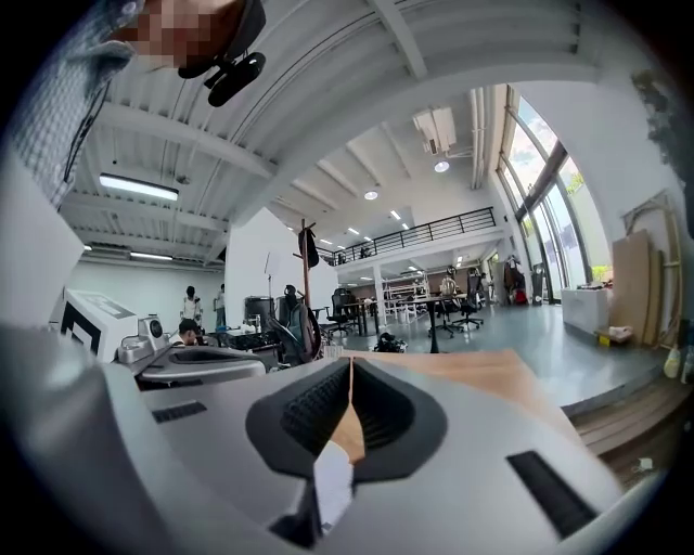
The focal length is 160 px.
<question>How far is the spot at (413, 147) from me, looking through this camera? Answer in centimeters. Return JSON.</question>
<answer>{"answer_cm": 373.9}</answer>
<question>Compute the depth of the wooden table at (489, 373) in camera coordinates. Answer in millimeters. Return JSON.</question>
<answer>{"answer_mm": 426}</answer>
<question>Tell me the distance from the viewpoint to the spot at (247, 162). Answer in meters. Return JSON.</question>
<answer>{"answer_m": 1.480}</answer>
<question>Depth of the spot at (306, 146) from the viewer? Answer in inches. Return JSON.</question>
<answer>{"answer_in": 57.4}</answer>
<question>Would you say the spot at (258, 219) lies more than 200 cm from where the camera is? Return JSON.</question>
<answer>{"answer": true}</answer>
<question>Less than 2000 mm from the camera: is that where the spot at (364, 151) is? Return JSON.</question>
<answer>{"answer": false}</answer>
